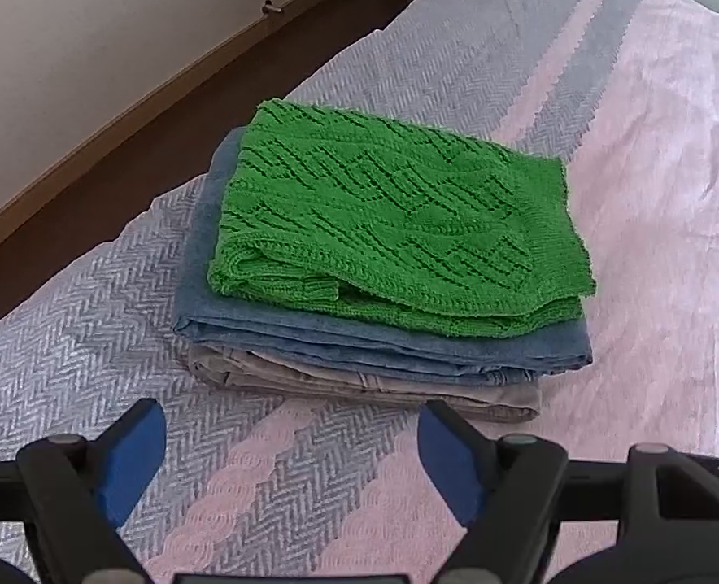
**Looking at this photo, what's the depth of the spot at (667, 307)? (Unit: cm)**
56.6 cm.

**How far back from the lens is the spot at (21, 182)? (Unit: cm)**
127.0 cm.

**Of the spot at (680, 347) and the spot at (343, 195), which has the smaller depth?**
The spot at (343, 195).

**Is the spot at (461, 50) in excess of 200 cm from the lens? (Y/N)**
N.

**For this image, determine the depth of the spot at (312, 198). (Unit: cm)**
44.3 cm.

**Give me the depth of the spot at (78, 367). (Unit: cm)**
43.8 cm.

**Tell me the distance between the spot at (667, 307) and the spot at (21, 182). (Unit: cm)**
135.4 cm.

